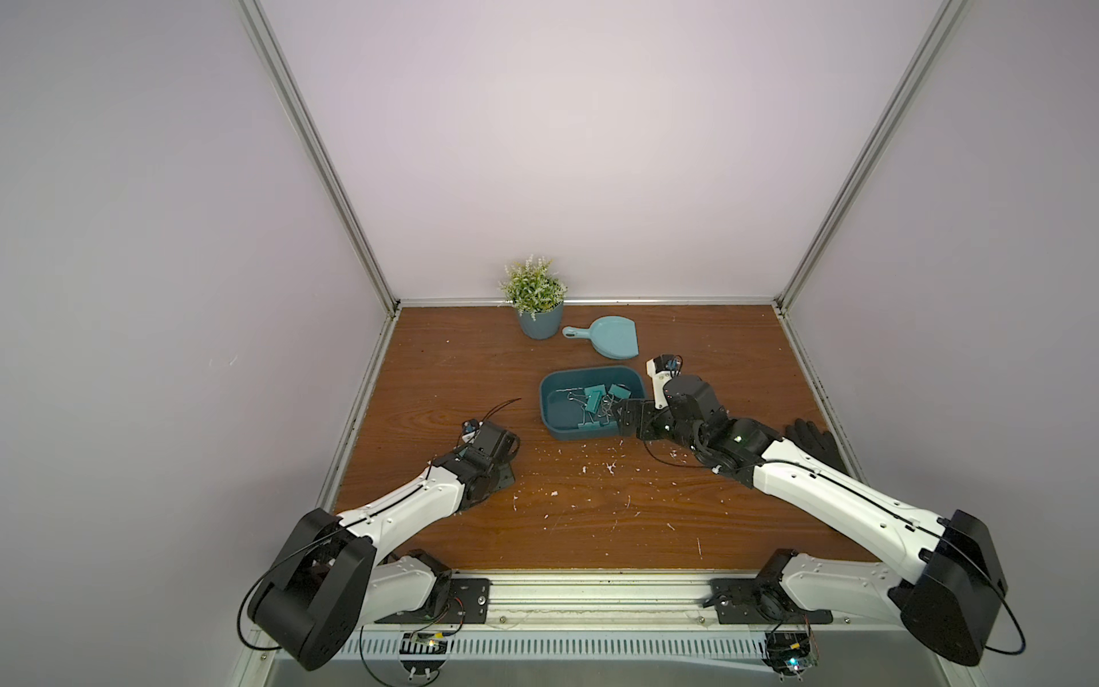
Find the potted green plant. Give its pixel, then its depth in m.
(532, 286), 1.029 m
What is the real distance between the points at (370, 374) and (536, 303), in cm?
51.1
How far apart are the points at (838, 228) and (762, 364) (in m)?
0.381
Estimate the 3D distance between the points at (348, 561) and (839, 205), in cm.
117.3
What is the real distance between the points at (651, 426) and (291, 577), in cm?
52.0
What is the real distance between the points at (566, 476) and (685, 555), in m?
0.275
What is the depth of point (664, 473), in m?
0.906
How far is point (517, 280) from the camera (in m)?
1.028
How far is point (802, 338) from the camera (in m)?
1.201
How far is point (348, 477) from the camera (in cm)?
92.1
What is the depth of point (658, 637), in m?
0.715
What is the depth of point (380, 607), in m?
0.540
